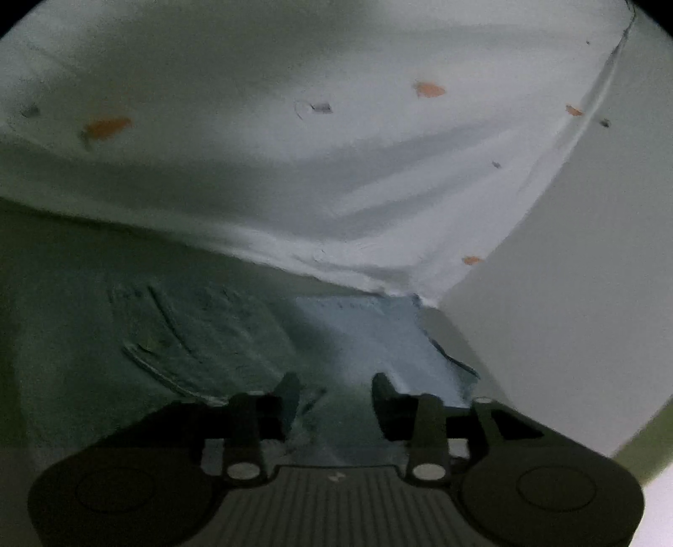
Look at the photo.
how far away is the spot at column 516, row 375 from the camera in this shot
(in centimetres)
Around 75 centimetres
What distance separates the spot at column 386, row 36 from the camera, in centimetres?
Around 31 centimetres
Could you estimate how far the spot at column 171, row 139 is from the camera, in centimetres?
Around 29 centimetres
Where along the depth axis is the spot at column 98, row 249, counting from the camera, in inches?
Around 13 inches
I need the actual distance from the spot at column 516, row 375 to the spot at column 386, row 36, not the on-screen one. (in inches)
Around 32 inches
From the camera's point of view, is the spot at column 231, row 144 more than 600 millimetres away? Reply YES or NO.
NO
